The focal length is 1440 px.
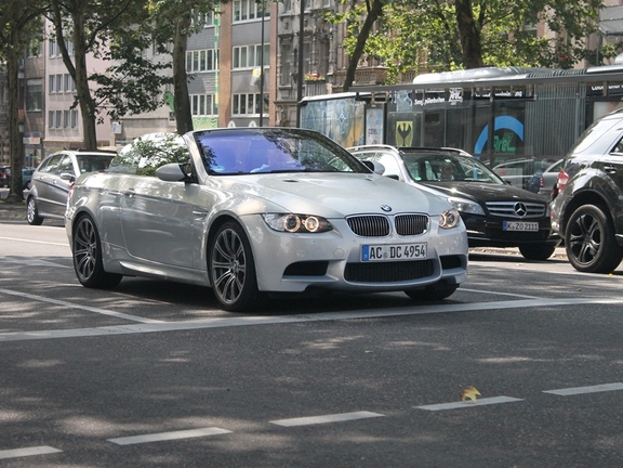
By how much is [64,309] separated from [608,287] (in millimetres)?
5153

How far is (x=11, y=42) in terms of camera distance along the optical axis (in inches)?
2125

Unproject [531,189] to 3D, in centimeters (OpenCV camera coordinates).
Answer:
(423, -86, 2771)

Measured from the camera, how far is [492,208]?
18835 millimetres

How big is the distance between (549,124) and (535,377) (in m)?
20.9

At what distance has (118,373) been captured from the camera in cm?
792

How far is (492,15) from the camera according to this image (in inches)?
1774

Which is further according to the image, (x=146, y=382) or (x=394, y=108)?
(x=394, y=108)

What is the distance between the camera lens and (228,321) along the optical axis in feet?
34.4

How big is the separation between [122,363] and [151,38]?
48.2 metres

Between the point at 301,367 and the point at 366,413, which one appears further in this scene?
the point at 301,367

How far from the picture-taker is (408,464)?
5.55 meters

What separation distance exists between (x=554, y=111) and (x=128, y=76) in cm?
3208

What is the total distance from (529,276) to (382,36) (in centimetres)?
3770

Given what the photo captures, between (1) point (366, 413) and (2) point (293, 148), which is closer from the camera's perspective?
(1) point (366, 413)

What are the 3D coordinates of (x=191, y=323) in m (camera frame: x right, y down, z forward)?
(-0.86, 0.64, 10.36)

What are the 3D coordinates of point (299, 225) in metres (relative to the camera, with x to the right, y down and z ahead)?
(-0.09, -0.06, 10.54)

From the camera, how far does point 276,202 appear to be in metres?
10.7

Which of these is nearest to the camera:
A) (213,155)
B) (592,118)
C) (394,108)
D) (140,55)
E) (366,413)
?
(366,413)

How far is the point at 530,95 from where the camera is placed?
28525 millimetres

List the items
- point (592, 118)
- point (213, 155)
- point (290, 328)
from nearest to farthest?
point (290, 328) → point (213, 155) → point (592, 118)

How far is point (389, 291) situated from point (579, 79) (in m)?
16.6

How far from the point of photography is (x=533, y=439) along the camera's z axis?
601 cm
